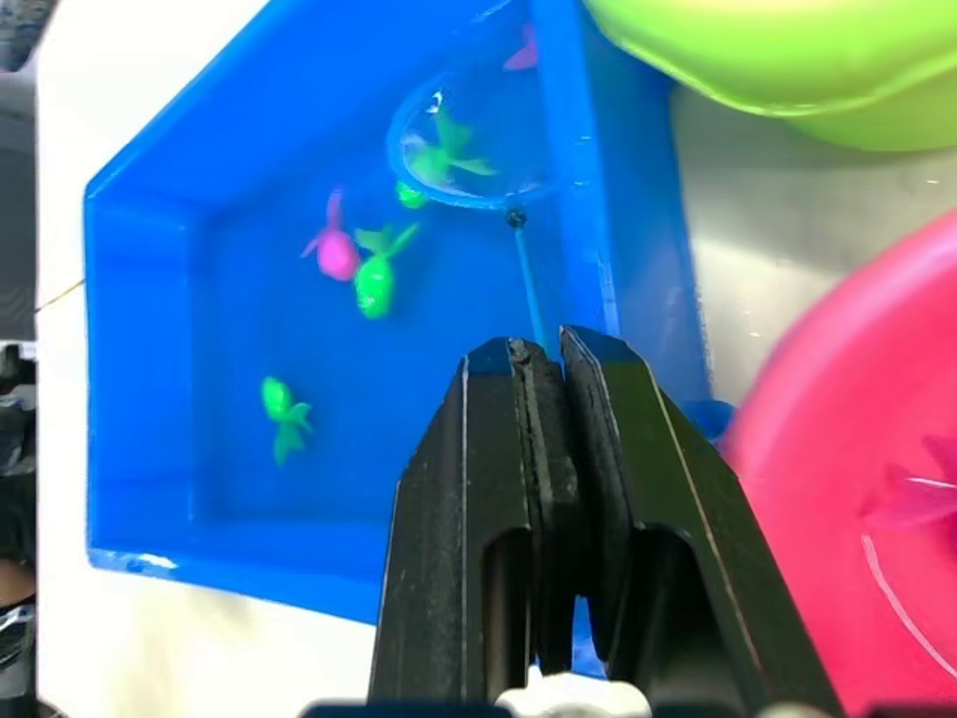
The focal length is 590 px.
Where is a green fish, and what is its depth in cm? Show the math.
Position in the image: (374, 280)
Edges: (383, 316), (386, 227)
Apparent span = √((386 - 383)² + (316 - 227)²) = 89 px
Physical span ≈ 3.6 cm
Distance = focal length × physical span / apparent span = 590 × 3.6 / 89 = 23.9 cm
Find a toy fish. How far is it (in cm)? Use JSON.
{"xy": [434, 160], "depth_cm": 20.4}
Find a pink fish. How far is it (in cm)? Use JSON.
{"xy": [337, 255], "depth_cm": 24.2}
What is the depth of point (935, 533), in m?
0.129
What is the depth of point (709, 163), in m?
0.172
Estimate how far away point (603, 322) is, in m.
0.115
